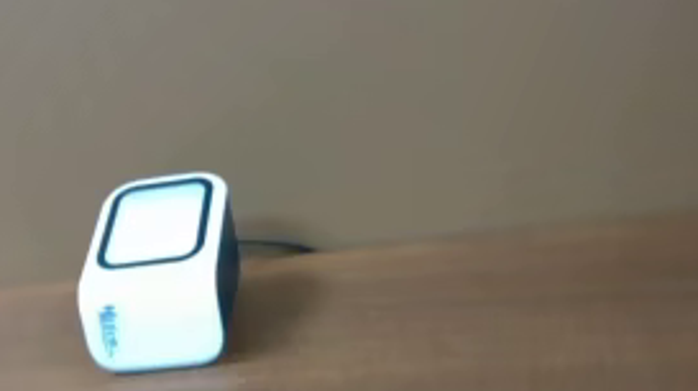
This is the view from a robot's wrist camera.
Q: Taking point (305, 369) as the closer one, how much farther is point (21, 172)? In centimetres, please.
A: about 15.0 cm
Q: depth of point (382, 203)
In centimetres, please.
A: about 62.4 cm
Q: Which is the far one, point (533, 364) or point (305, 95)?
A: point (305, 95)
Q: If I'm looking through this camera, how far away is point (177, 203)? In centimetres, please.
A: about 55.1 cm
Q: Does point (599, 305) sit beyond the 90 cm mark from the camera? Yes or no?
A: no
